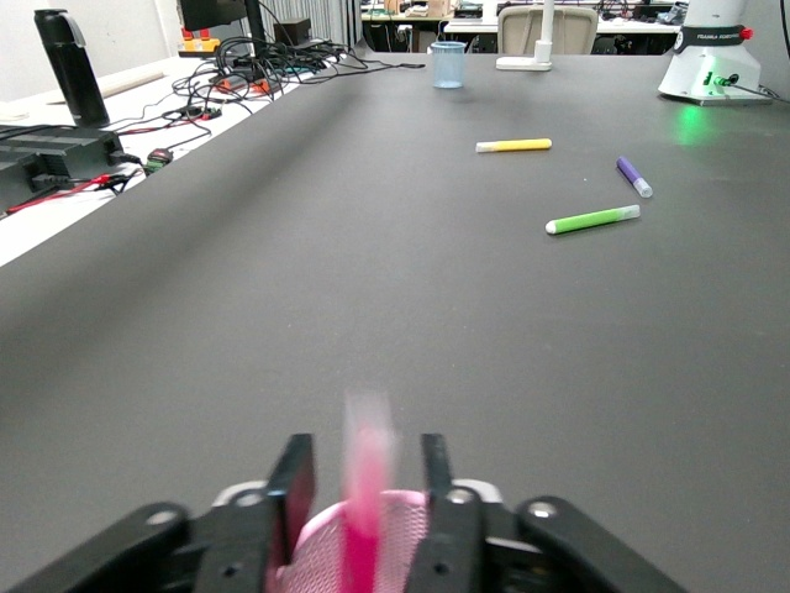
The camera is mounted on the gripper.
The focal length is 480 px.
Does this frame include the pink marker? Yes
